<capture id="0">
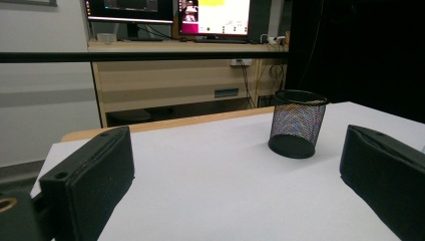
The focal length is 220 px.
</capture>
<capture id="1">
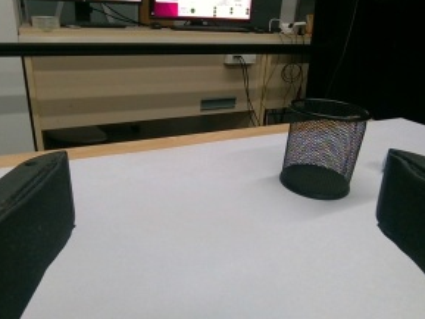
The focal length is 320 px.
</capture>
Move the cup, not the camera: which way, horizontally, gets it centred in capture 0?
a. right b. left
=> b. left
